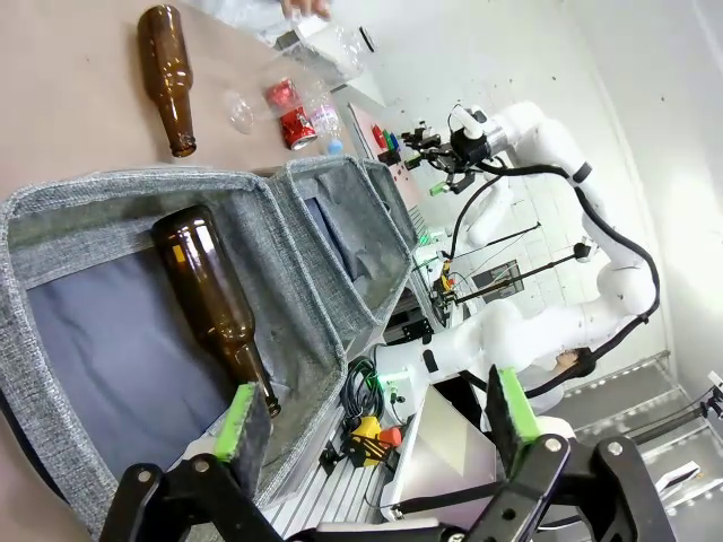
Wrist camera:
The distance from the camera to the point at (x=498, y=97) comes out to 109.9 inches.
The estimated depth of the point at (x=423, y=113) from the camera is 117.4 inches.
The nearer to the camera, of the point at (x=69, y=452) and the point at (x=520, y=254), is the point at (x=69, y=452).
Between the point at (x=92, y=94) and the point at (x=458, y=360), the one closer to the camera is the point at (x=92, y=94).
